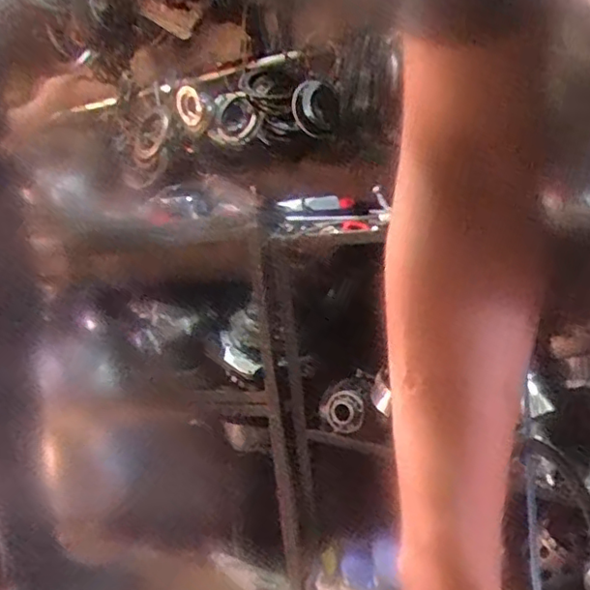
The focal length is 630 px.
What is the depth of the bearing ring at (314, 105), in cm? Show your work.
Endpoints: (314, 79), (314, 138)
Real size ~ 17.1 cm
Size in the image = 138 - 79 = 59 px
Distance from the camera = focal length * real size / size in the image = 630 * 17.1 / 59 = 182.6 cm
